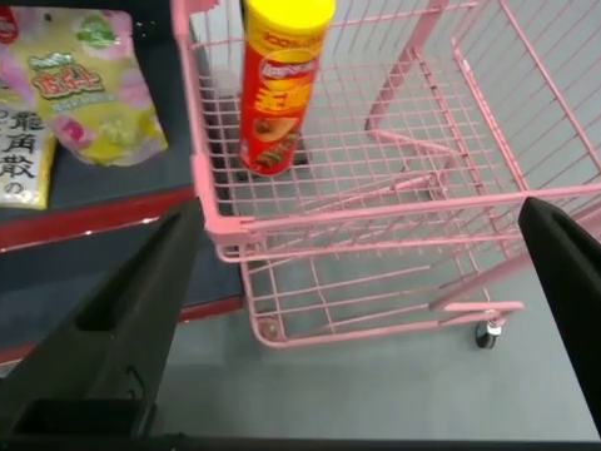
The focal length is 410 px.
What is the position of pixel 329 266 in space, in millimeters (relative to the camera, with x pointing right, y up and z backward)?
(77, -108, -1060)

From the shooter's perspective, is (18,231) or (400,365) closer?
(18,231)

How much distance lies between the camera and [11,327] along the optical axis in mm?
915

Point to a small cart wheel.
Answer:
(481, 332)

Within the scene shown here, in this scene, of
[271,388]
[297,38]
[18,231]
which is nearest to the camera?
[297,38]

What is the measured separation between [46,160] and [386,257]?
2.532 feet

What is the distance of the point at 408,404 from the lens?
0.949 metres

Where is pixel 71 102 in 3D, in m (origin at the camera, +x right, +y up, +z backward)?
(-0.279, 0.151, -0.521)

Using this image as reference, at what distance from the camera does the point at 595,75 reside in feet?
4.697

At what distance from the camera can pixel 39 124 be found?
60.9 cm

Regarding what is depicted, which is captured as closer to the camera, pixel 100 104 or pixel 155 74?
pixel 100 104

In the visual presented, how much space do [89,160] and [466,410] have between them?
0.935 metres

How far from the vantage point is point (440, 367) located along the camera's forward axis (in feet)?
3.210

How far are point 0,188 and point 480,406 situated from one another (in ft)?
3.365

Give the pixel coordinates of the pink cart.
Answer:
(342, 219)

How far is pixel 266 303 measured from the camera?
38.88 inches

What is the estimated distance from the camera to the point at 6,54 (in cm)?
48.0

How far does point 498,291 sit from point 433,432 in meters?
0.390

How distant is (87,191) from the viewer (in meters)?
0.590
